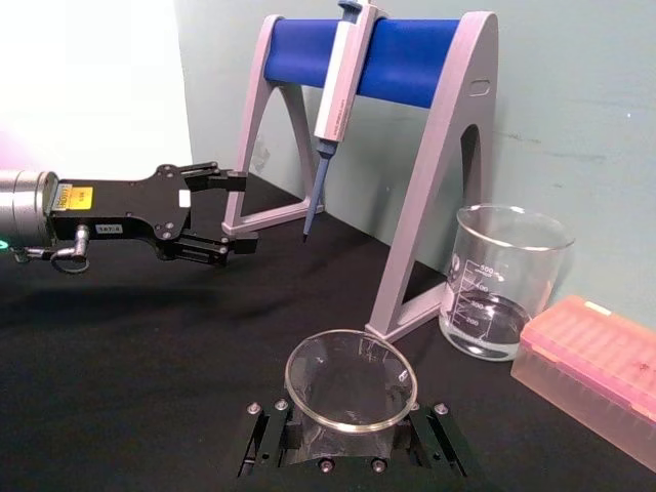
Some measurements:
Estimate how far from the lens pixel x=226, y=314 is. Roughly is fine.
40 cm.
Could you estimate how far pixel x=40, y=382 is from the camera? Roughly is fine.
31 cm.
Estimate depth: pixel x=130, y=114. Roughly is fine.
93 cm.
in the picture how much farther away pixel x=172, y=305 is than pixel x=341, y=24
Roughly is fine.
6 cm.
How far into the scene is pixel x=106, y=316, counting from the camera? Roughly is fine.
39 cm.
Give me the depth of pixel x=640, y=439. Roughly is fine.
27 cm.
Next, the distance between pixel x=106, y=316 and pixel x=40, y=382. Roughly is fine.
9 cm.
